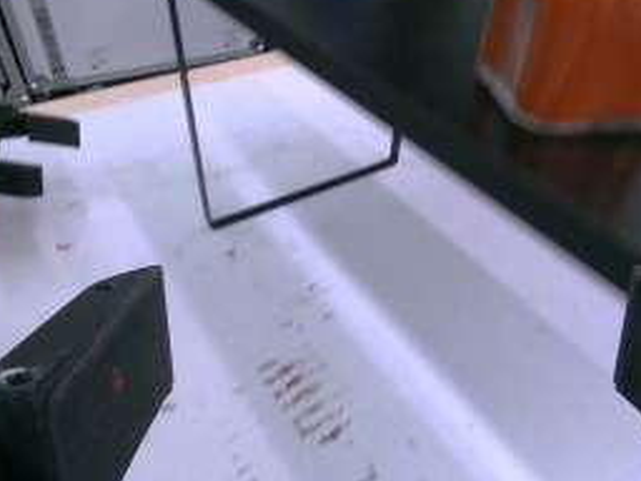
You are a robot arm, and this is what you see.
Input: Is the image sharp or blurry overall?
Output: Blurry
Input: Looking at this photo, is the surface at (474,224) farther from the camera than the surface at (604,139)? (yes/no)
Output: Yes.
Input: How far do you reckon the surface at (329,144) is from the surface at (334,139)?
Output: 0.5 inches.
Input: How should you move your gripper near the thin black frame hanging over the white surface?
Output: Move slowly and keep your fingers clear of the thin bars so you don't snag or bend them.
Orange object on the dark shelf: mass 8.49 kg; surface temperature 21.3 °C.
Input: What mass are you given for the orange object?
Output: 8.49 kg
Input: distance from the surface at (31,306) to the spot near (602,38)?
Output: 15.4 inches.
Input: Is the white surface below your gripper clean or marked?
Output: It is marked, with brownish scuffs and small spots on it.
